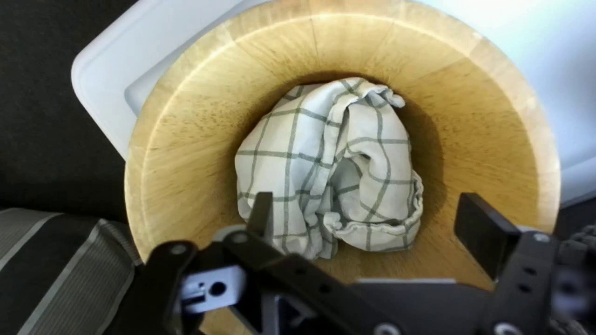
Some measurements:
Query: With respect to the dark grid, is the wooden bowl at column 494, row 121 on the right or the left as seen in the photo?
Result: right
Query: Please say whether the dark grid is too wide for gripper fingers that open to 100 mm. Yes or no?
Result: Yes
